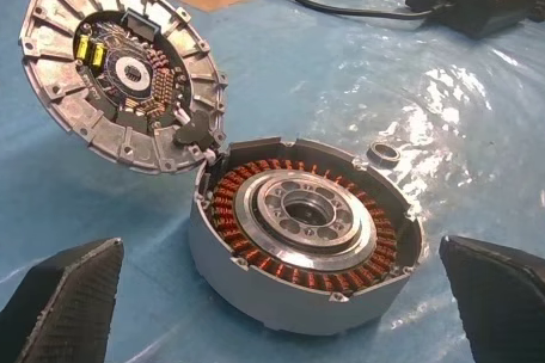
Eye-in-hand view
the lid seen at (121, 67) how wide roughly 8.9 cm
